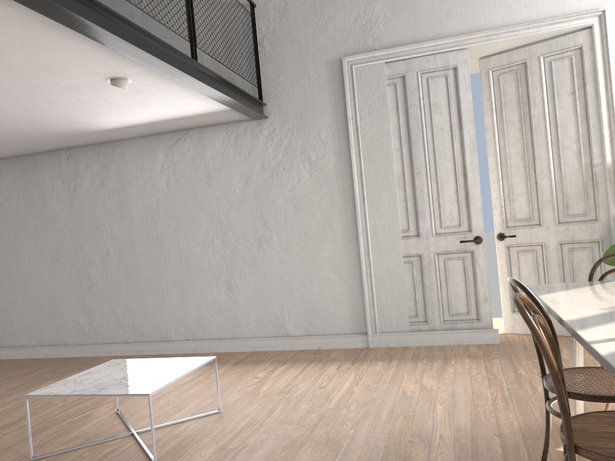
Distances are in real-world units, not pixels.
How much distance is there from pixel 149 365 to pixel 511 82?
4234mm

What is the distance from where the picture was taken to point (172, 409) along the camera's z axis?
3.91 metres

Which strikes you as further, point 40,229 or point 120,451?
point 40,229

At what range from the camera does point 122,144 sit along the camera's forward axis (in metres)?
6.09

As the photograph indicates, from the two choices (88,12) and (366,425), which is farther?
(366,425)

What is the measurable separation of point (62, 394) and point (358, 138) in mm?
3512

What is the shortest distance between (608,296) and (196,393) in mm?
3092

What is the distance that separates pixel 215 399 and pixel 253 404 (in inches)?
14.8

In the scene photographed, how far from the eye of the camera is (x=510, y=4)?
194 inches

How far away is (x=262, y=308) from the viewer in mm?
5683

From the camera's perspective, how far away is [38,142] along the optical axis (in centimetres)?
580

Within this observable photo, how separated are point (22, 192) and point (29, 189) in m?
0.11

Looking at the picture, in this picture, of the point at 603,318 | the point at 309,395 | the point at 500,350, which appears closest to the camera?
the point at 603,318

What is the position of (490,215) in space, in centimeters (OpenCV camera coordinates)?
(1526, -161, 4429)

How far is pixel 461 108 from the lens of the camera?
5094 mm

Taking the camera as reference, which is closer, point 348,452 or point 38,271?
point 348,452

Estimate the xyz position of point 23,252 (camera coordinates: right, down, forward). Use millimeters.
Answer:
(-3465, 212, 6503)

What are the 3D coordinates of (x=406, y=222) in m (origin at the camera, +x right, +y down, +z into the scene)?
(0.98, -0.13, 5.29)

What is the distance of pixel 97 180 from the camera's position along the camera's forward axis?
619cm

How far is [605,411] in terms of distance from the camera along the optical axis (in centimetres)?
194

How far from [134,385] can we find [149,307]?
298cm

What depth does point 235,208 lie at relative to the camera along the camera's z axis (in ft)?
18.8

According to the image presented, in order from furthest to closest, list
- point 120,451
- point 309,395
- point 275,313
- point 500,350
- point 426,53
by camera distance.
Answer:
1. point 275,313
2. point 426,53
3. point 500,350
4. point 309,395
5. point 120,451
